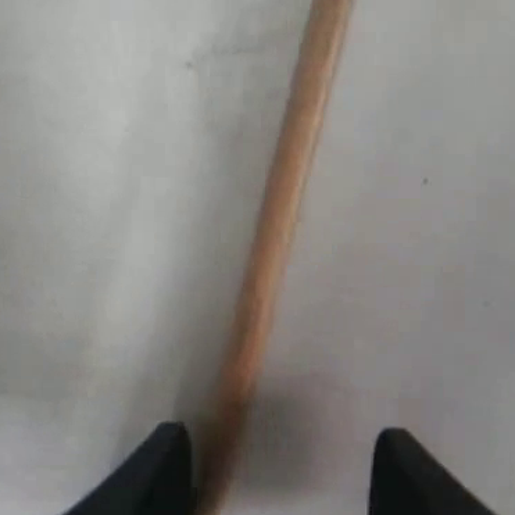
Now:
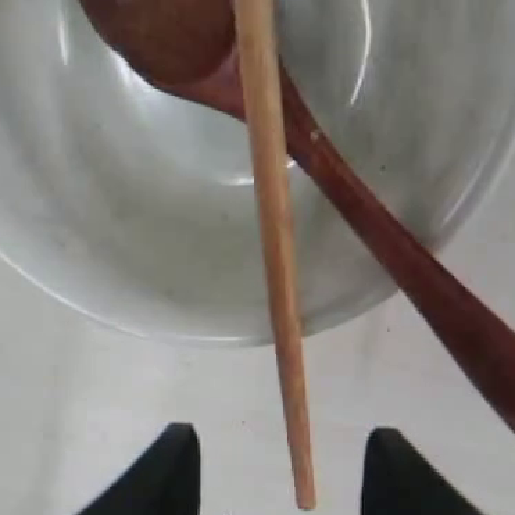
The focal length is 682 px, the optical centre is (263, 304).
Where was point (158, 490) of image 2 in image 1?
on the gripper
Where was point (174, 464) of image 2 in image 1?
on the gripper
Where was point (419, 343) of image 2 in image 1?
out of view
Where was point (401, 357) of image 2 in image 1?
out of view
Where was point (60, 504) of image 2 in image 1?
out of view
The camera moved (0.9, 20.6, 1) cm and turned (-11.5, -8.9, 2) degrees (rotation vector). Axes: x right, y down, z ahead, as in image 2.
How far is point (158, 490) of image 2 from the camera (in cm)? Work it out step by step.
Same point in image 1: it moves with the camera, so can't triangulate
Estimated depth ≈ 9.0 cm
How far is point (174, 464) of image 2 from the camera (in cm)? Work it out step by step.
Same point in image 1: it moves with the camera, so can't triangulate
Estimated depth ≈ 9.8 cm
